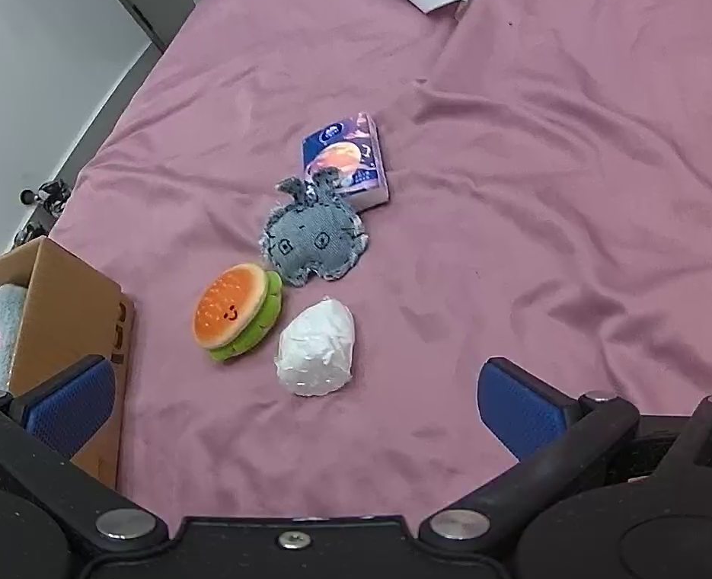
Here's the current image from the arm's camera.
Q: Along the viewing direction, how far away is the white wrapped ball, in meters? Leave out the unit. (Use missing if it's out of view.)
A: 0.278
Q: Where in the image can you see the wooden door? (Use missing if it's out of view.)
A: missing
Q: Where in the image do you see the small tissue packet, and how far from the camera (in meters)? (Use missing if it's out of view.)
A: x=346, y=158, 0.348 m
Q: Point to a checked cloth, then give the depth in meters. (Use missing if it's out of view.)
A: missing
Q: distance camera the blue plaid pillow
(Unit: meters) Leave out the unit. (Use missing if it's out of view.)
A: missing
